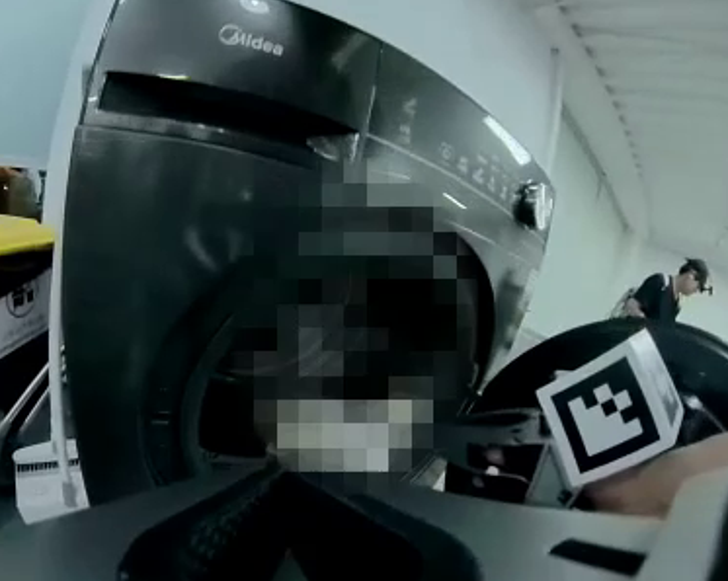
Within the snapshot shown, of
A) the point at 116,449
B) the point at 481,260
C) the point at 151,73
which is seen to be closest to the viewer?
the point at 151,73

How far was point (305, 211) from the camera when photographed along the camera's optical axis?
0.212 metres

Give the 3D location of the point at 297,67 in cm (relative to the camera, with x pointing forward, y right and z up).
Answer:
(18.6, -3.9, 16.4)

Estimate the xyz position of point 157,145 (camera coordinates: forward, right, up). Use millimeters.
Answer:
(151, -127, 99)

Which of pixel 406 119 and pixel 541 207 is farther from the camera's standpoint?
pixel 541 207

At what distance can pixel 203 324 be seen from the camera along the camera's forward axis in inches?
7.99

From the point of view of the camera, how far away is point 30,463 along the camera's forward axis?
29.6 centimetres

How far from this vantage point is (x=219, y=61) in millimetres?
158

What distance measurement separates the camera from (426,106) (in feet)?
0.825

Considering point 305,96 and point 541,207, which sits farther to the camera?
point 541,207

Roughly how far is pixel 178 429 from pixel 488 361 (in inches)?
16.61

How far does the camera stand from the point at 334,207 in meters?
0.214

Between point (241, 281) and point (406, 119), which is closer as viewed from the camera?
point (241, 281)

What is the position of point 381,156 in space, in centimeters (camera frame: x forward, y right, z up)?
(23.7, 1.8, 10.8)

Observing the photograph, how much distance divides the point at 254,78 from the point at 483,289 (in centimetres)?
33.2

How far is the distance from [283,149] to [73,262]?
0.171 m

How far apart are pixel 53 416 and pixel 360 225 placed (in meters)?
0.605

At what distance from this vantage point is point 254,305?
21.1cm

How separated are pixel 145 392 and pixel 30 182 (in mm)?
1445

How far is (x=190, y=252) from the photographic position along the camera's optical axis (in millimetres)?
181

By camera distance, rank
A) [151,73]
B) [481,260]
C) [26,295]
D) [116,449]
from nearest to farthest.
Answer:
[151,73] < [116,449] < [481,260] < [26,295]

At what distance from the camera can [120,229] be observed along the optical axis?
15.2cm

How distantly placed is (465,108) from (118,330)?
37.2cm
